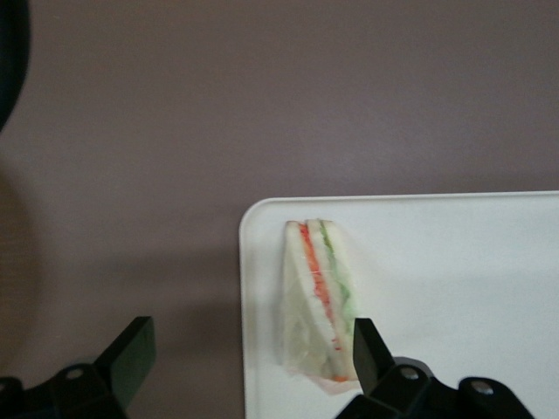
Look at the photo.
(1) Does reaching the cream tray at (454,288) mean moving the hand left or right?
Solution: Right
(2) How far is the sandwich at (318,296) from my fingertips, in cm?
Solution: 16.1 centimeters
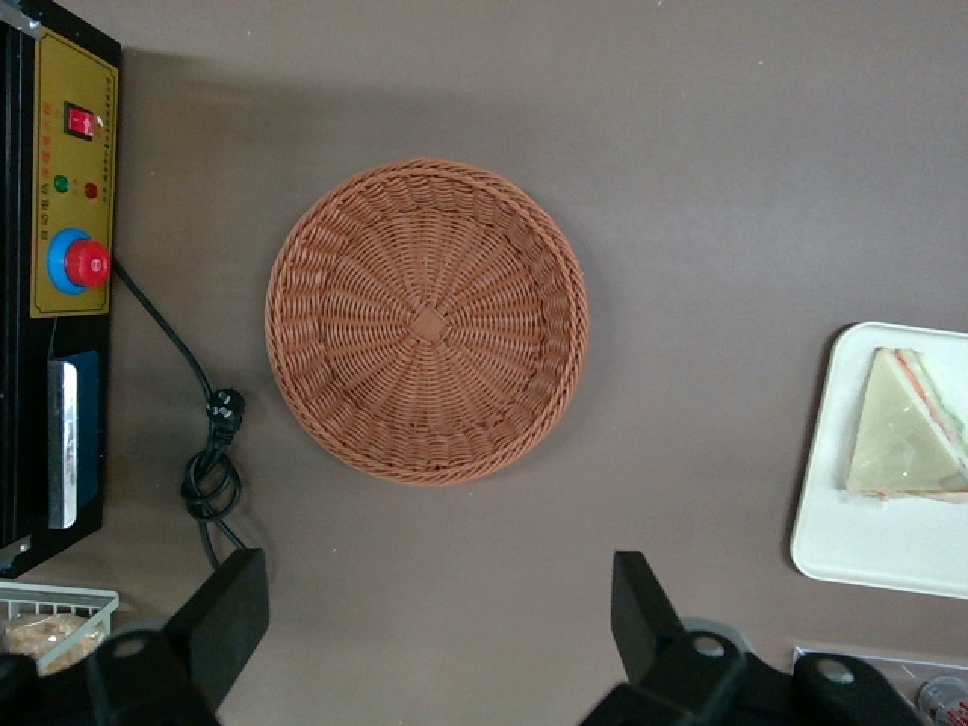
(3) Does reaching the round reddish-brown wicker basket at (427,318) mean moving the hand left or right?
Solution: Left
